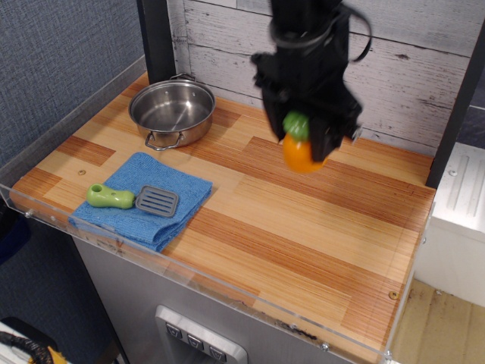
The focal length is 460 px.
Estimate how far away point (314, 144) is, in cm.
35.1
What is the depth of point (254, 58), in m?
0.358
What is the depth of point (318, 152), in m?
0.355
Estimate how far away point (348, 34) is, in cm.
31.8
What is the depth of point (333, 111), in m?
0.326
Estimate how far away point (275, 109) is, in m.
0.366
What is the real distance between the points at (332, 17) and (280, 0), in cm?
3.4
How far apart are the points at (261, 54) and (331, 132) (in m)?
0.084
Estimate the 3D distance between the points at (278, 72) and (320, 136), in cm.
5.8
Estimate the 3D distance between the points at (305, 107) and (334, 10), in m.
0.080
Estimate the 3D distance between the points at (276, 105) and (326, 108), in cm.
4.9
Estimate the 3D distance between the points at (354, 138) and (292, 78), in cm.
6.1
